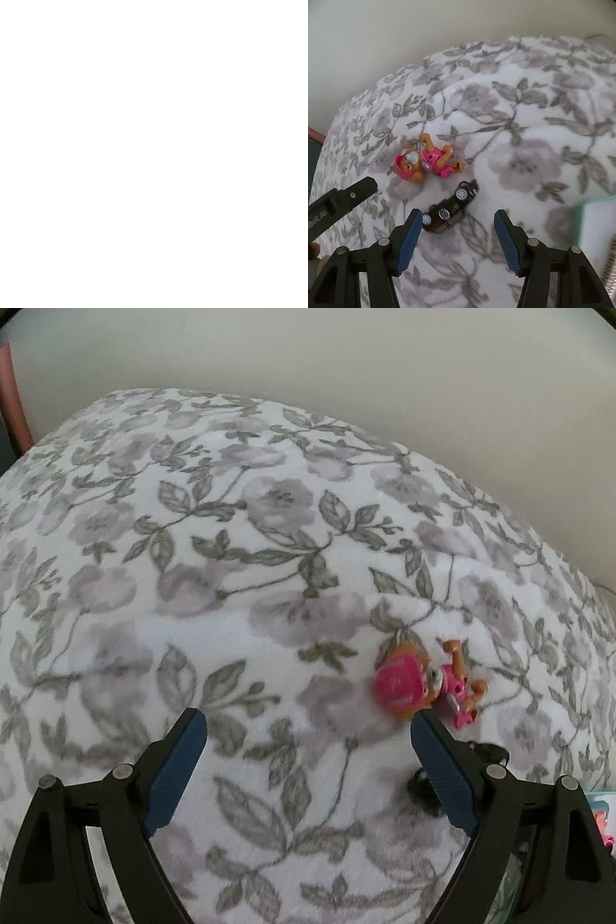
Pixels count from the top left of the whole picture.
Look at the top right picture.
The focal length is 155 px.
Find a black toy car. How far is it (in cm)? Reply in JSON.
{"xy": [452, 208], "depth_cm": 13.8}
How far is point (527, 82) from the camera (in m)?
0.170
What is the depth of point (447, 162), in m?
0.175
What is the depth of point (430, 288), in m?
0.149
